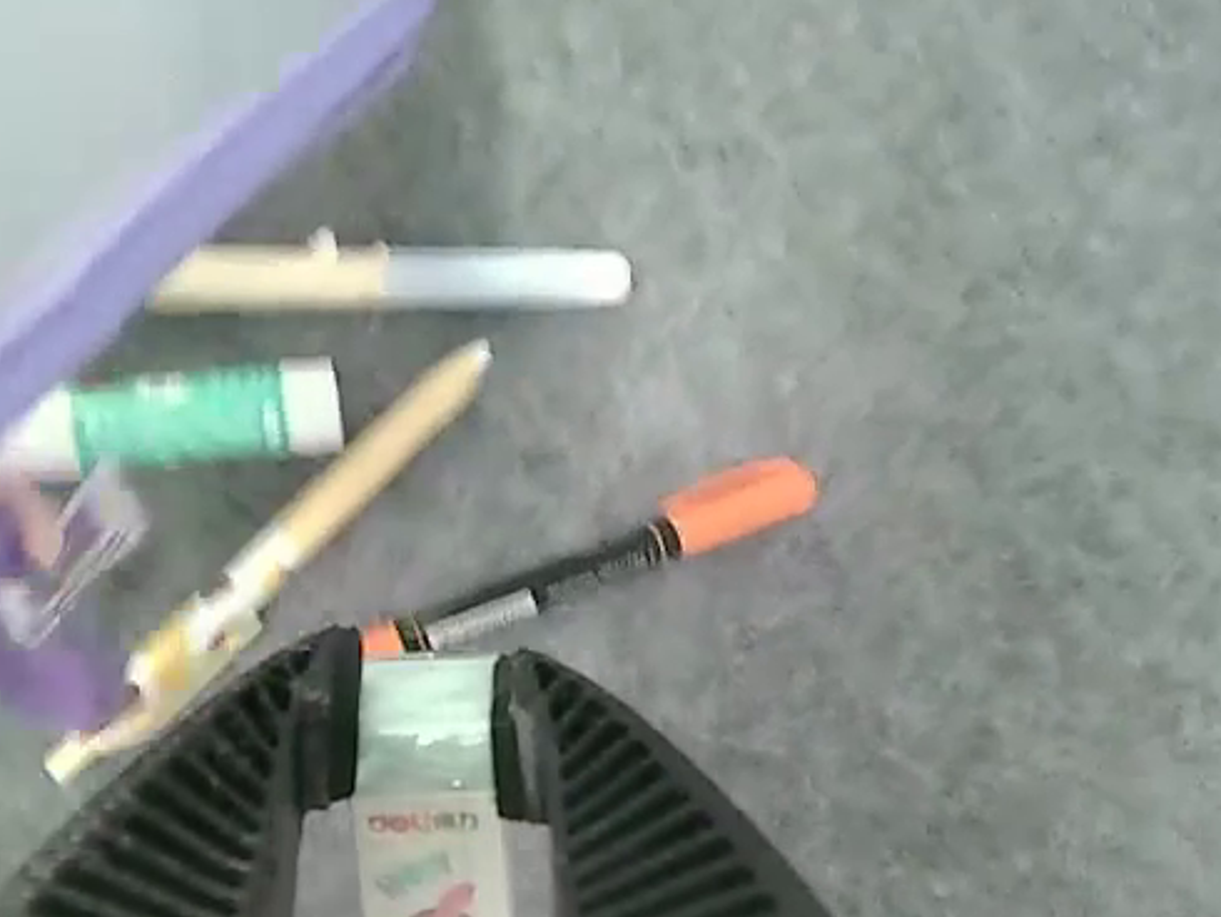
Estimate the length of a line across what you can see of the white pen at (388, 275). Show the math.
Real span: about 1.6 cm
Edges: (388, 244), (388, 309)
Span in the image = 309 - 244 = 65 px
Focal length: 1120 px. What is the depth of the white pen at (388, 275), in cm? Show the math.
Distance from the camera = focal length * real span / span in the image = 1120 * 1.6 / 65 = 27.6 cm
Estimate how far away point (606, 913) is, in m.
0.090
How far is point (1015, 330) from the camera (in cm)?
31.6
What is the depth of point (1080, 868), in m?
0.311
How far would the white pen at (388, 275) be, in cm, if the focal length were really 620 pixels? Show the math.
Distance from the camera = focal length * real span / span in the image = 620 * 1.6 / 65 = 15.3 cm
